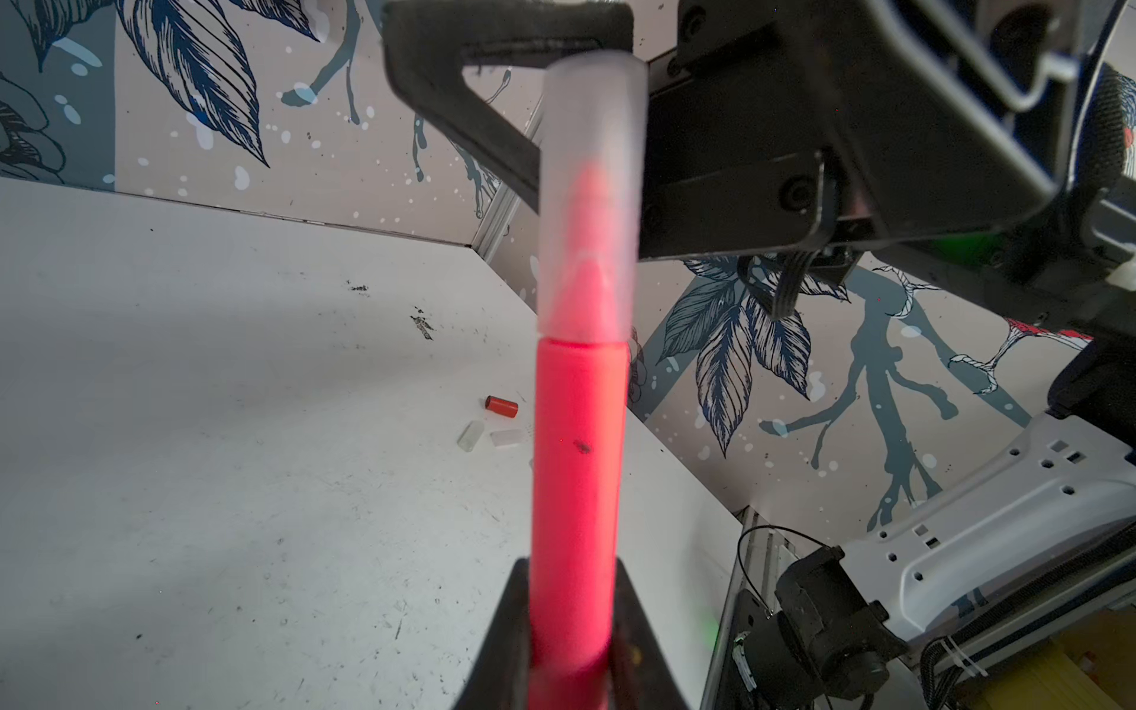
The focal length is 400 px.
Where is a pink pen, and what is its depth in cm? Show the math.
Pixel: (577, 612)
Opposite edges: (537, 379), (627, 382)
Apparent size = sqrt((627 - 537)^2 + (382 - 379)^2) = 90 px
Physical size: about 1.4 cm
Depth = focal length * physical size / apparent size = 400 * 1.4 / 90 = 6.2 cm
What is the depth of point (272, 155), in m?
0.531
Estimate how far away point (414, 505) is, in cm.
33.9
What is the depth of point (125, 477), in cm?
24.4
